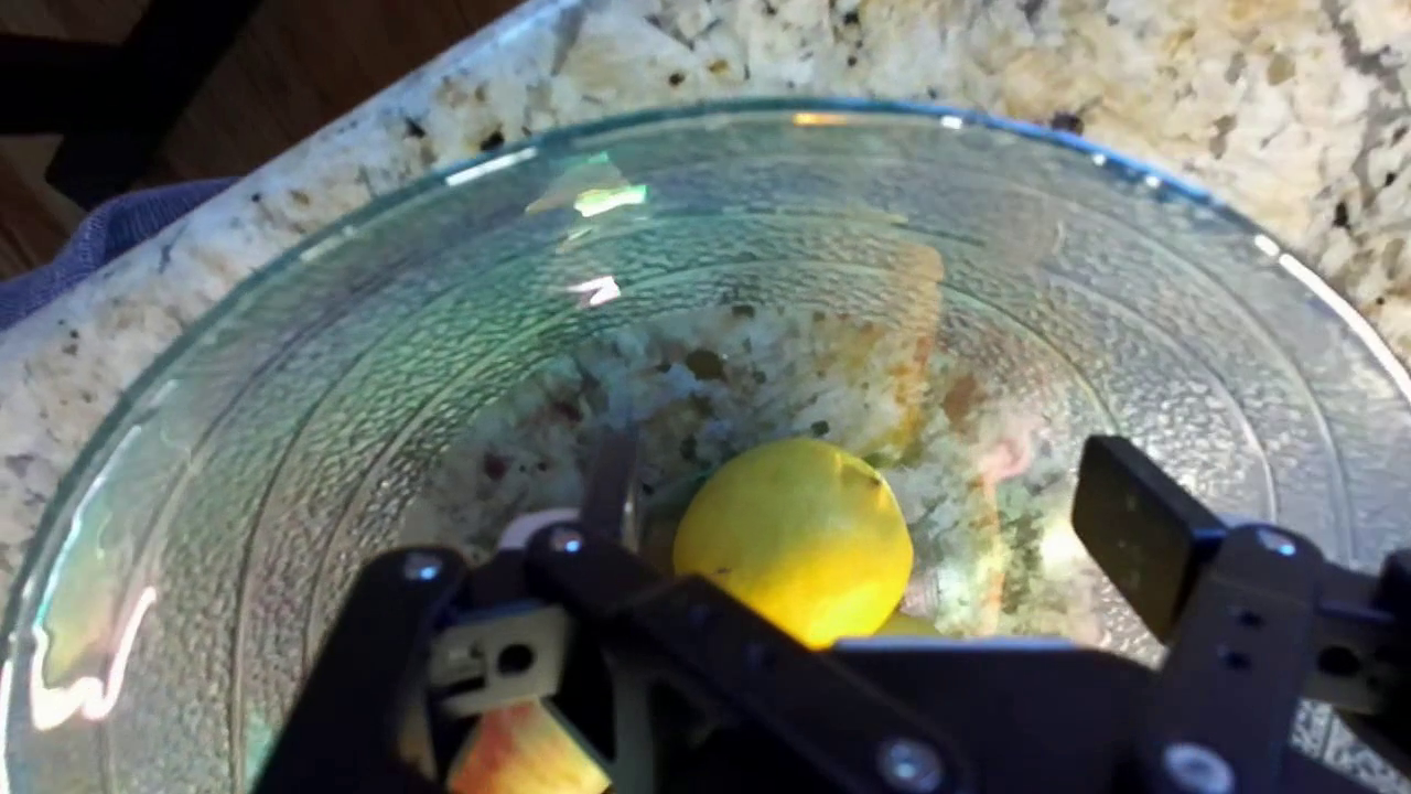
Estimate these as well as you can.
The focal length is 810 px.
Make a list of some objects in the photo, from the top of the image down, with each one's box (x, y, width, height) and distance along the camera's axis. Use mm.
1. clear glass bowl: [0, 100, 1411, 692], 187 mm
2. yellow lemon: [672, 438, 241, 209], 192 mm
3. yellow lemon: [874, 611, 70, 25], 226 mm

